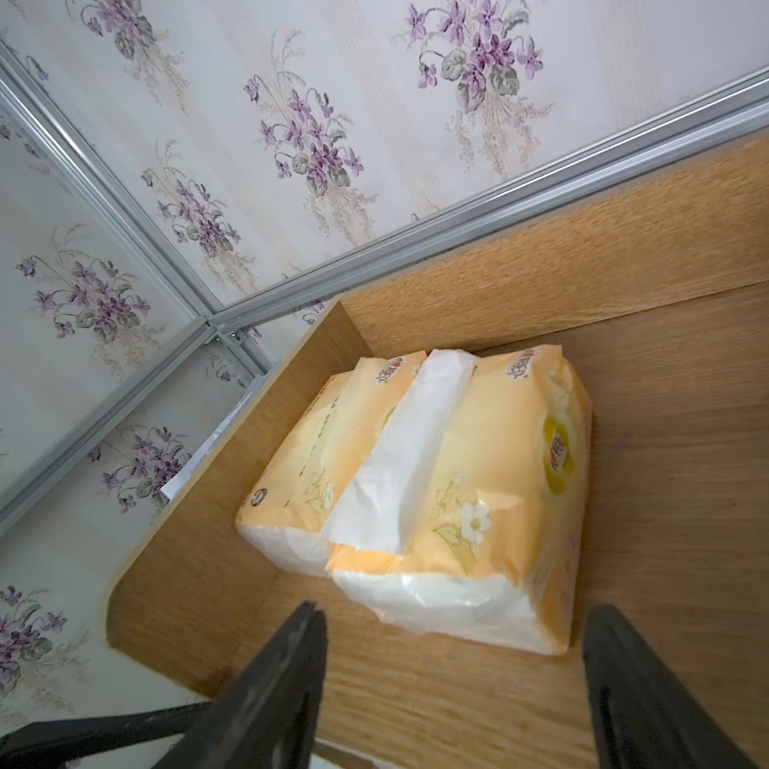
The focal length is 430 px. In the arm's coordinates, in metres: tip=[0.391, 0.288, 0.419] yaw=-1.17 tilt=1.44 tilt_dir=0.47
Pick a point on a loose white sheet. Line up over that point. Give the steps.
Loose white sheet: pixel (412, 453)
Where the gripper would land: (571, 763)
Gap right in the image ~ -0.031 m
Gap up in the image ~ 0.093 m
Image right, in the arm's axes = (cos(yaw), sin(yaw)) = (cos(-1.17), sin(-1.17)) = (0.390, -0.921)
Image up, in the arm's axes = (-sin(yaw), cos(yaw)) = (0.921, 0.390)
Move = gap right * image right + gap up * image up = -0.031 * (0.390, -0.921) + 0.093 * (0.921, 0.390) = (0.074, 0.065) m
New position = tip + move = (0.391, 0.288) + (0.074, 0.065) = (0.465, 0.353) m
Distance to move = sqrt(0.074**2 + 0.065**2) = 0.098 m
Lined up to begin with (within 0.02 m)? 0.098 >= 0.02, so no
